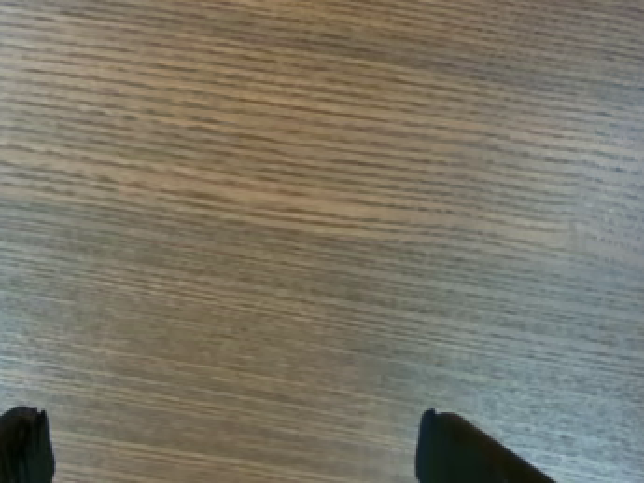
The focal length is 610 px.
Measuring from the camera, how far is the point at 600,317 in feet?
0.674

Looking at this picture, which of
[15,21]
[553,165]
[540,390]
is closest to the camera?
[15,21]

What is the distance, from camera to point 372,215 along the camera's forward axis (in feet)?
0.610

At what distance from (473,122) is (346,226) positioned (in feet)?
0.155

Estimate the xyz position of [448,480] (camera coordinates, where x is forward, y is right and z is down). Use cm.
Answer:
(8.9, 1.7, 3.3)

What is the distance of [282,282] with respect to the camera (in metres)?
0.189

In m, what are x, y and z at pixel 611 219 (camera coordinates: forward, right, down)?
(0.196, 0.086, -0.007)

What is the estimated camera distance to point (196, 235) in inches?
7.14

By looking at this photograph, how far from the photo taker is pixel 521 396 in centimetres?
21.1

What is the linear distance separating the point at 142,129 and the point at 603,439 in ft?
0.597

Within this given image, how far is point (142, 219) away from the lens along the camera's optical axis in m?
0.178

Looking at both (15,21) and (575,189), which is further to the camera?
(575,189)

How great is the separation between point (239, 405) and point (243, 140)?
0.088 metres

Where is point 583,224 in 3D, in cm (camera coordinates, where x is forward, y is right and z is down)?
(19.5, 7.7, -0.5)

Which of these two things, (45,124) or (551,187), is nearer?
(45,124)

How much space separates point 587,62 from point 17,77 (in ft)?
0.530

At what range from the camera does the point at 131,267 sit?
0.596ft

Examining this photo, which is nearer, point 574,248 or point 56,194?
point 56,194

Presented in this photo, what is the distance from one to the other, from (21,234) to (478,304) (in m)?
0.144

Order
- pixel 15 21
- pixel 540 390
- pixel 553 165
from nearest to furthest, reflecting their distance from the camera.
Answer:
pixel 15 21 < pixel 553 165 < pixel 540 390

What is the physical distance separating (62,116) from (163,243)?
1.88 inches

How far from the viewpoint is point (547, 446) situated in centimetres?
21.8

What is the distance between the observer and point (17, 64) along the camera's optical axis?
15.9 centimetres
